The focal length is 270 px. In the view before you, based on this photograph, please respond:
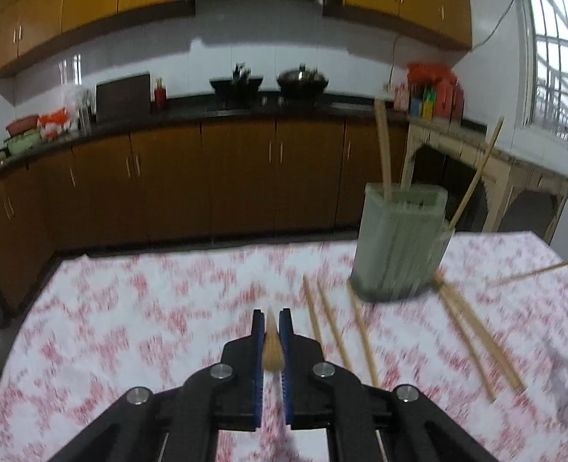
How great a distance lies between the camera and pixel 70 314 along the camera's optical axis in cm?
28.6

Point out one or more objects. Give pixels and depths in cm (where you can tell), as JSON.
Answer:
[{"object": "pale green slotted utensil holder", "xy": [400, 246], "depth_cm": 30.4}, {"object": "chopstick", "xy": [272, 347]}]

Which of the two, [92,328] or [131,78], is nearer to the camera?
[92,328]

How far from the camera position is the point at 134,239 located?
1.481 m

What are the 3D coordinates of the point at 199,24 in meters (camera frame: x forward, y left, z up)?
(1.384, 0.549, 1.431)

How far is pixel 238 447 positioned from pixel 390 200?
28.6 cm

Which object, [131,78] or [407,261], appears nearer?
[407,261]

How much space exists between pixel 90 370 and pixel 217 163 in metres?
1.261

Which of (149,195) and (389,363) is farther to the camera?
(149,195)

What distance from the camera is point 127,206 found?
1.360 metres

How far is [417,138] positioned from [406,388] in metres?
1.562

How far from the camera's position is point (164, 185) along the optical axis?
1355 millimetres

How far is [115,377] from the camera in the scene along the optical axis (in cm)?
22.1

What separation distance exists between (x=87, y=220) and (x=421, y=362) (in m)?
1.745

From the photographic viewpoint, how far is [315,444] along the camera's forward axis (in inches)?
7.34

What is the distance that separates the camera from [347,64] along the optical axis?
170.5cm

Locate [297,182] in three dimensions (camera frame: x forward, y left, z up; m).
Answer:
(1.514, -0.079, 0.272)

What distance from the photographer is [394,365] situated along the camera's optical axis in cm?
26.2
